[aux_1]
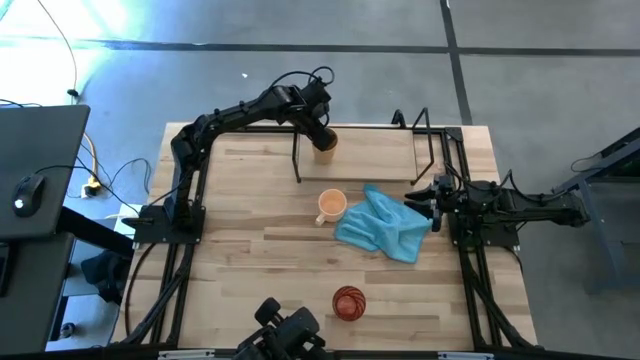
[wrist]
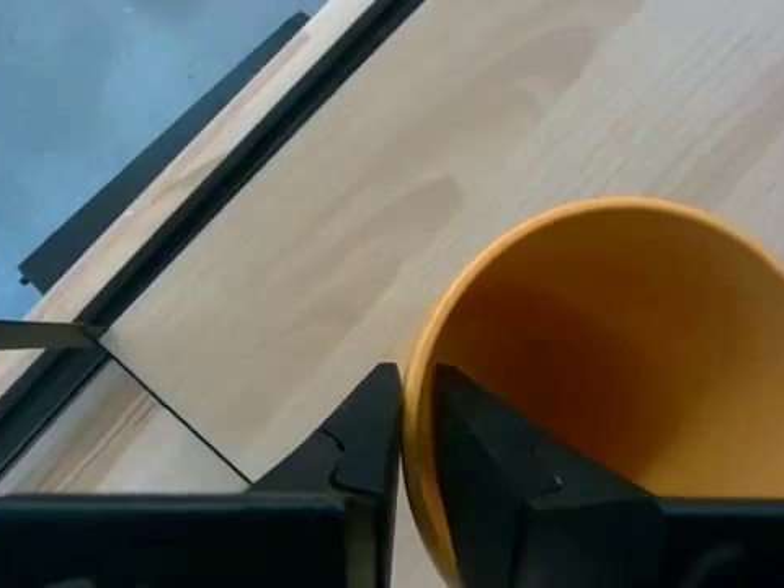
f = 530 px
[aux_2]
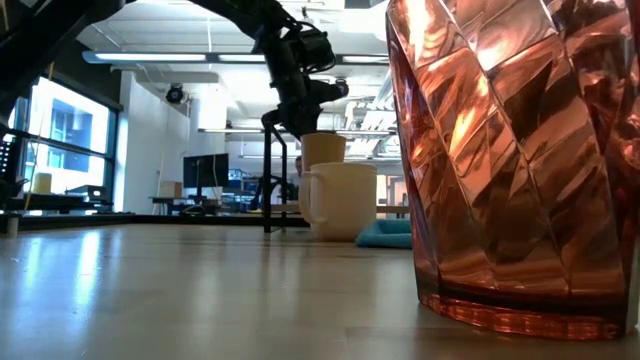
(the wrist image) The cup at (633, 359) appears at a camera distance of 5.4 in.
